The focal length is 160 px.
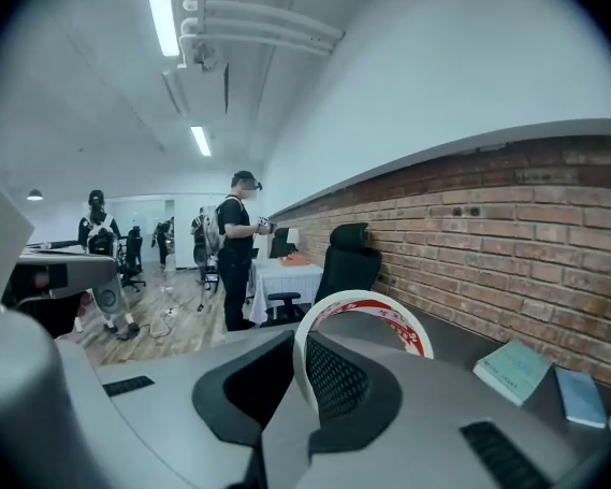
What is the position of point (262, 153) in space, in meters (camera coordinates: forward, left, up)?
(3.635, 1.046, 2.242)

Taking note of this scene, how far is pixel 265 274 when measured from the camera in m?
1.20

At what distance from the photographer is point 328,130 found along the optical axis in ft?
3.58

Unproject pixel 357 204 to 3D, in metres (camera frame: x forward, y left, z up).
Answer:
(1.053, -0.347, 0.270)

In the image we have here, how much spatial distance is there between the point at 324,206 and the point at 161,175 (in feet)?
14.71

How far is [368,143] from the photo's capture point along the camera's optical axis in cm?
73.7

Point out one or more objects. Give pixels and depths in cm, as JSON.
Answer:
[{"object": "office chair", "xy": [351, 257], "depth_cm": 93.1}, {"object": "standing person", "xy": [236, 261], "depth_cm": 124.0}]

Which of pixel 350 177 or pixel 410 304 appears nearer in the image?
pixel 410 304

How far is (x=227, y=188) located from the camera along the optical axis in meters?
3.91

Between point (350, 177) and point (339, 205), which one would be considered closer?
point (350, 177)

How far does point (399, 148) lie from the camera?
574mm

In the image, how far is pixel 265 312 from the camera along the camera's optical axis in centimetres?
109.2

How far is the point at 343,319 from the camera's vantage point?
1.851 feet

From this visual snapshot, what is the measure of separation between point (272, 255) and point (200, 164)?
335.0 centimetres

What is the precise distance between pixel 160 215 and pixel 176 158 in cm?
173.2

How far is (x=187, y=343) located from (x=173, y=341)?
0.16 metres

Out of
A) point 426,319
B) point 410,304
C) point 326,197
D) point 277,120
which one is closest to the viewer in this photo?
point 426,319

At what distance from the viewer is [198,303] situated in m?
2.00
